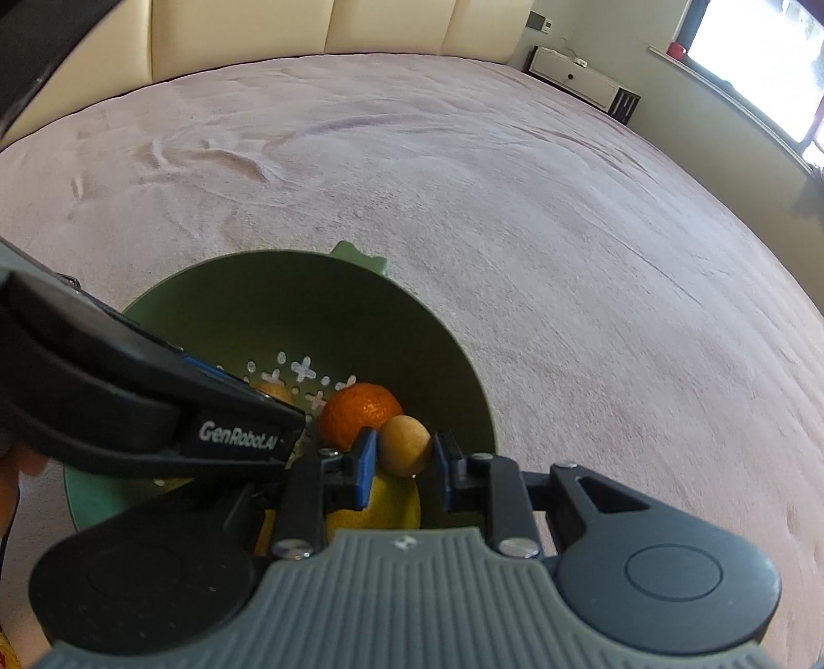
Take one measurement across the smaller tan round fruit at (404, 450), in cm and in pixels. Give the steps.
Actual span ~ 2.4 cm
Endpoints: (404, 415), (404, 477)
Span in pixels = 477 - 415 = 62 px
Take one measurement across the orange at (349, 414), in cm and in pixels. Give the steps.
Actual span ~ 4.4 cm
Endpoints: (319, 434), (388, 390)
Span in pixels = sqrt((388 - 319)**2 + (434 - 390)**2) = 82 px
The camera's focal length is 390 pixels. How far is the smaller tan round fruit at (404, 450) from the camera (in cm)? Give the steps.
Depth = focal length * actual span / span in pixels = 390 * 2.4 / 62 = 15.1 cm
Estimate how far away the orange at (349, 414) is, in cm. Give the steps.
Depth = focal length * actual span / span in pixels = 390 * 4.4 / 82 = 20.9 cm
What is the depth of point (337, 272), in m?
0.202
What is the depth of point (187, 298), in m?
0.181
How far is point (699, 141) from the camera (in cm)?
131.9
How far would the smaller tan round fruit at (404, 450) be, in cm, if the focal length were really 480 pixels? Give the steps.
Depth = focal length * actual span / span in pixels = 480 * 2.4 / 62 = 18.6 cm
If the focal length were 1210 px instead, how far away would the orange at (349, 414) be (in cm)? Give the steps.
Depth = focal length * actual span / span in pixels = 1210 * 4.4 / 82 = 64.9 cm
